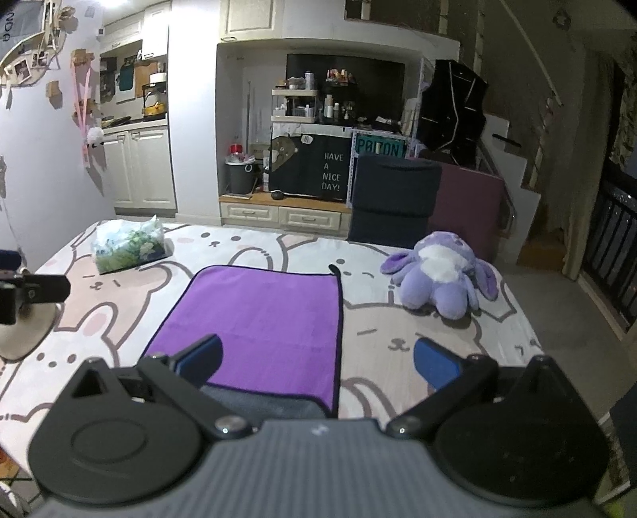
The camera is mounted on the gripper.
Input: Report the depth value at the surface at (x=271, y=214). Round it.
Output: 8 ft
Input: i need the depth for the surface at (x=504, y=262)
Round it.
Output: 7 ft
Input: Looking at this photo, what's the depth of the surface at (x=342, y=199)? Round it.
Output: 7 ft
Input: Which one is farther, camera-wise: the surface at (x=147, y=349) or the surface at (x=268, y=178)?
Output: The surface at (x=268, y=178)
